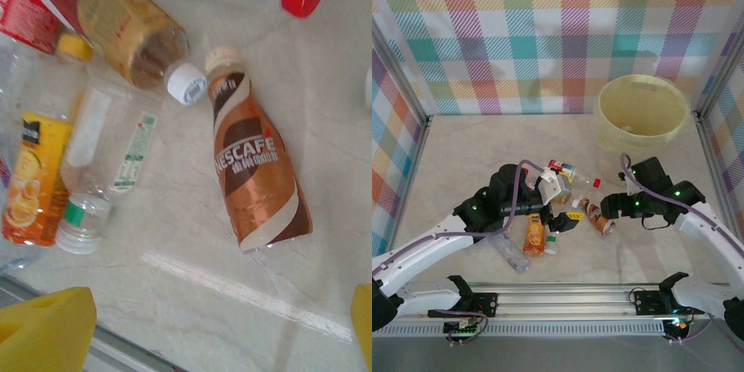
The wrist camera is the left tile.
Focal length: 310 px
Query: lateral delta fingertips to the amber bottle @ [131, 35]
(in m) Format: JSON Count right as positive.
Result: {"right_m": -0.068}
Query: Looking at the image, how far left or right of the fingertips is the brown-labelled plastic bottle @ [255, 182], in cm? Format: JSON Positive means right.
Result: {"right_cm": 2.4}
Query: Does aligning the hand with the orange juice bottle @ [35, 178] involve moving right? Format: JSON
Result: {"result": false}
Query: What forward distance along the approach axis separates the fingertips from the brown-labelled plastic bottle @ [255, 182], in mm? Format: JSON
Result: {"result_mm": 117}
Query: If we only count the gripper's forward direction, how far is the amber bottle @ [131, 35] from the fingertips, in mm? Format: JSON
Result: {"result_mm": 193}
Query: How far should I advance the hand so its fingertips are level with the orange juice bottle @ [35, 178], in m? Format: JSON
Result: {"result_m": 0.186}
